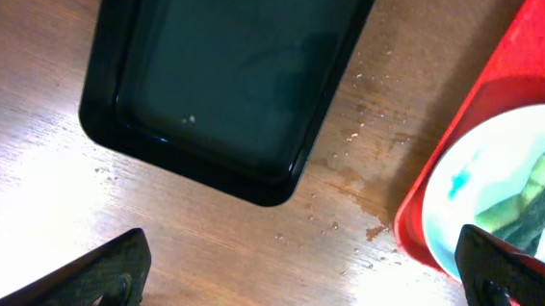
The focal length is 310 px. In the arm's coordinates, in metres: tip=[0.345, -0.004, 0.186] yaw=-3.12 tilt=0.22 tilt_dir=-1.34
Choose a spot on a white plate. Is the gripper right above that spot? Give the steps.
White plate: pixel (482, 169)
Spot straight below the gripper: (313, 121)
Offset right in the image ≈ 0.157 m
Offset up in the image ≈ -0.044 m
Image right, in the arm's axes = (cos(yaw), sin(yaw)) = (cos(-3.12), sin(-3.12)) = (-1.000, -0.022)
Image up, in the arm's axes = (-sin(yaw), cos(yaw)) = (0.022, -1.000)
Move = offset right × image right + offset up × image up = 0.157 × (-1.000, -0.022) + (-0.044) × (0.022, -1.000) = (-0.158, 0.041) m
Target = tip + move = (0.345, -0.004) + (-0.158, 0.041) = (0.187, 0.037) m
Distance to move = √((-0.158)² + 0.041²) = 0.163 m
Lined up (within 0.02 m)? 0.163 ≥ 0.02, so no
